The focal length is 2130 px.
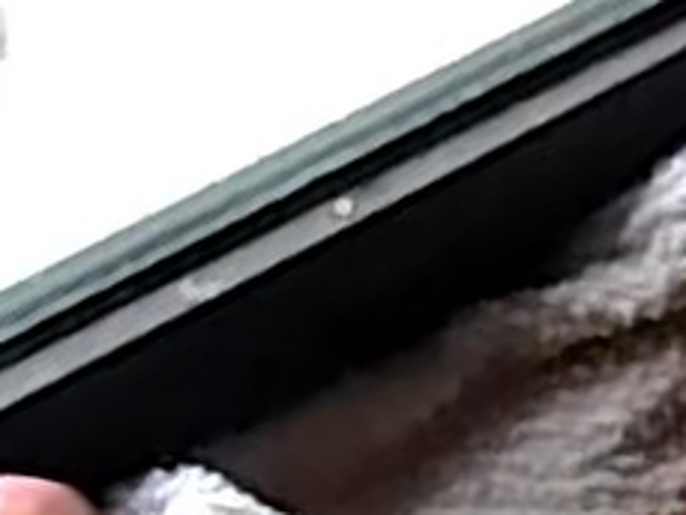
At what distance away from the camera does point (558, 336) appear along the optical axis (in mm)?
354

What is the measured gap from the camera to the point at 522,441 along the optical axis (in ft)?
1.160

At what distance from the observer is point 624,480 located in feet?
1.147

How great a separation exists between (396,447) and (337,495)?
13mm

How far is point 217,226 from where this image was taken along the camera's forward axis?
338mm

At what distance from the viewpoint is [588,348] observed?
1.177 ft

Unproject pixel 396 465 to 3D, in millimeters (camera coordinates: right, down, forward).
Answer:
(9, 35, 358)

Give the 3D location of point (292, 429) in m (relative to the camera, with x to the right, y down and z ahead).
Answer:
(-0.008, 0.028, 0.350)

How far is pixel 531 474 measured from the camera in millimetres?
350

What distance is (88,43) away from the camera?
5.225ft

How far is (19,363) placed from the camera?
12.67 inches

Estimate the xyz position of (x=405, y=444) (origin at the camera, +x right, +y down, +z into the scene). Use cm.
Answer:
(1.1, 3.1, 35.7)

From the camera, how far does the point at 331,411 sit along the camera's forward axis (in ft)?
1.152
